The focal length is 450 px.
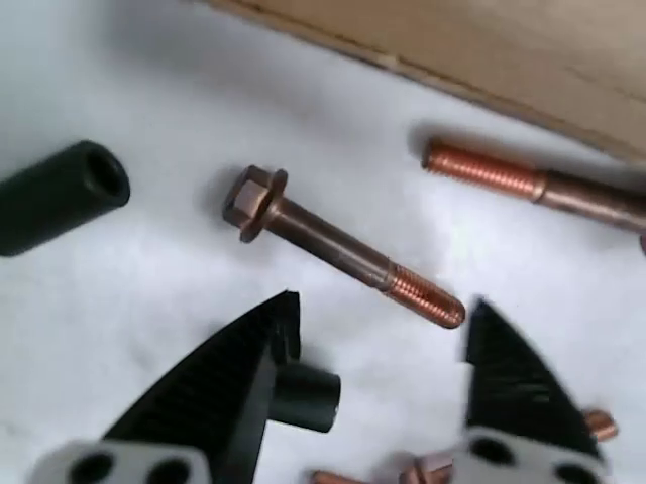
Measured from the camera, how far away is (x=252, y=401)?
0.313 feet

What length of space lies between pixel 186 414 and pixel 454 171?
0.086m

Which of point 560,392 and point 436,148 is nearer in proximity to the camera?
point 560,392

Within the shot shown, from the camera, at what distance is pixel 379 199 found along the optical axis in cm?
13.0

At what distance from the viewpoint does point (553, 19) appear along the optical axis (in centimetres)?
11.0

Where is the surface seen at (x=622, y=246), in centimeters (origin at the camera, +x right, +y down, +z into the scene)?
(8.9, 0.1, 13.6)

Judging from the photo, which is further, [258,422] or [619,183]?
[619,183]

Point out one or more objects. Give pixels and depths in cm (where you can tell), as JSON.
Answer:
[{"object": "white table", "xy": [122, 282], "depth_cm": 14.1}, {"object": "cardboard box", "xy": [454, 41]}, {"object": "copper bolt", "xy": [333, 242], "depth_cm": 12.6}]

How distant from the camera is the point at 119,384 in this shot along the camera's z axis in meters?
0.157

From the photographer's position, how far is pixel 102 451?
2.93 inches

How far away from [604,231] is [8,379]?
19.8 centimetres

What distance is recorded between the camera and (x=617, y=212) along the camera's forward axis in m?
0.122

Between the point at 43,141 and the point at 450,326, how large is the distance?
0.127m

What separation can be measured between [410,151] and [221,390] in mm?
78

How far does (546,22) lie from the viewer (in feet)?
0.362

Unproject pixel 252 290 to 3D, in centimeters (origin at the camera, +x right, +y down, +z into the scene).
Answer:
(-2.2, 1.5, 14.2)

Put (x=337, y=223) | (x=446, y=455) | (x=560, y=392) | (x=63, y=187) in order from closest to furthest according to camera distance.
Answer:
(x=560, y=392) → (x=63, y=187) → (x=337, y=223) → (x=446, y=455)

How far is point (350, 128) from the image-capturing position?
123 mm
